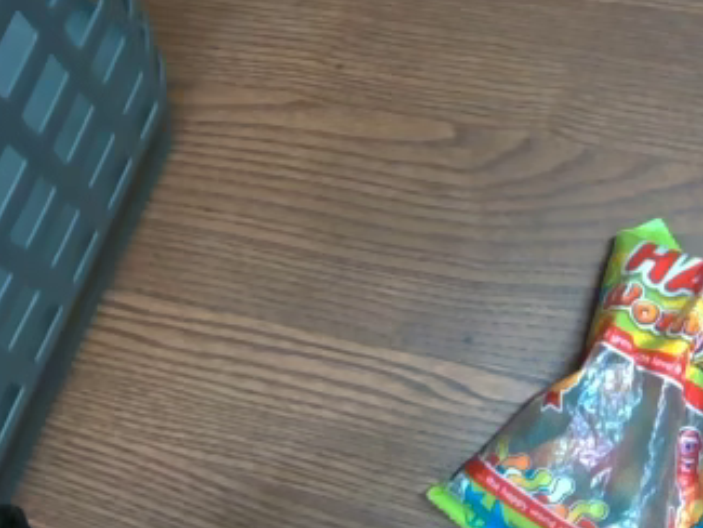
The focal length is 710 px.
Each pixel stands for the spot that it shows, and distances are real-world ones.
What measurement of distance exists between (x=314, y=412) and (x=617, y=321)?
0.140m

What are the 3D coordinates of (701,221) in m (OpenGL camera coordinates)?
(0.167, 0.020, -0.325)

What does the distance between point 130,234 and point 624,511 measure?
0.267 meters

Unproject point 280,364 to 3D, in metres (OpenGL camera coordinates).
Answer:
(-0.033, -0.048, -0.332)

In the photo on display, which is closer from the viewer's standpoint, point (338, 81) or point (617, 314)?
point (617, 314)

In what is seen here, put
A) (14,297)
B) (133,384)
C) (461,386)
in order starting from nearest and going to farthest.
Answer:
(14,297), (461,386), (133,384)

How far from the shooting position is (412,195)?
0.353m

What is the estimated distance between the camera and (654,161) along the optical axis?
1.115 ft

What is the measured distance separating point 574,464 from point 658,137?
0.175 metres

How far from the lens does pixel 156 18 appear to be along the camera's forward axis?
0.417m

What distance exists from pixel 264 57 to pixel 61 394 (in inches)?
8.11

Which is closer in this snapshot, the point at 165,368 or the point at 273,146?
the point at 165,368

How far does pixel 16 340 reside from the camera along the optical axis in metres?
0.279

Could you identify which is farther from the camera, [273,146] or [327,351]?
[273,146]

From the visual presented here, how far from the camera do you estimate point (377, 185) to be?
358mm

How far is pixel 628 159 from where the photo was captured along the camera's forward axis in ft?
1.122

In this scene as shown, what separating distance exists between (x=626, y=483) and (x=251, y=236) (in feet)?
0.683

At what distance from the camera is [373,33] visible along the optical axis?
0.392m

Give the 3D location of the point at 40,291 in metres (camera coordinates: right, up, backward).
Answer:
(-0.123, -0.011, -0.285)

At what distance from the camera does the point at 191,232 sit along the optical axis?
1.196 ft

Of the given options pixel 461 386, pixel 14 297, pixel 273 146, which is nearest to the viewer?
pixel 14 297

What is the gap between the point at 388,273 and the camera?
1.117 feet

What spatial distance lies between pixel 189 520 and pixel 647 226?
25.2cm
